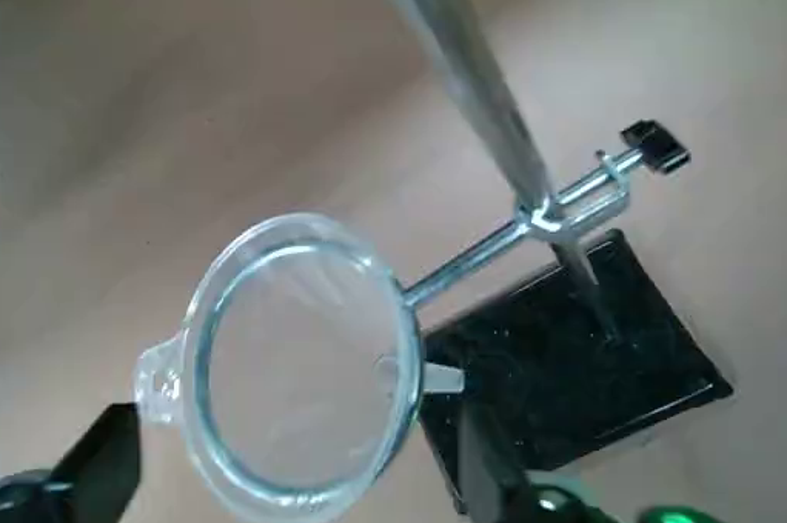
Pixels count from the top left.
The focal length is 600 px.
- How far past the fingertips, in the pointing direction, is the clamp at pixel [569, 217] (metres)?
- 0.007 metres
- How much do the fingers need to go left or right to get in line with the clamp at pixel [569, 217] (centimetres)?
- 6.9 centimetres to the right
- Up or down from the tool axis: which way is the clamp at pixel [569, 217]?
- up
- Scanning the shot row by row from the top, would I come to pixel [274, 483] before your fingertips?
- no
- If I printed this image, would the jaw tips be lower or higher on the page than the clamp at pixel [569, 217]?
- lower
